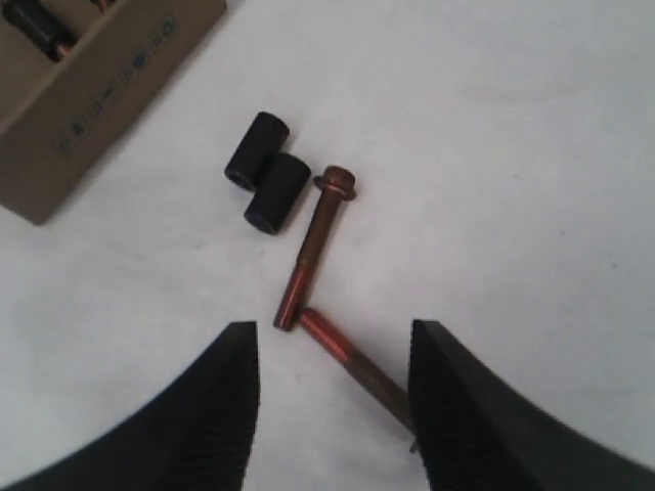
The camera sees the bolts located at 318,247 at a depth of 0.220 m.
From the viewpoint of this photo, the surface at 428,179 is 0.241 m away.
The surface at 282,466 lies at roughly 0.201 m from the camera.
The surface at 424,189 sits 0.239 m from the camera.
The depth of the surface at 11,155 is 0.208 m.
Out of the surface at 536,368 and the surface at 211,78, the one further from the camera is the surface at 211,78.
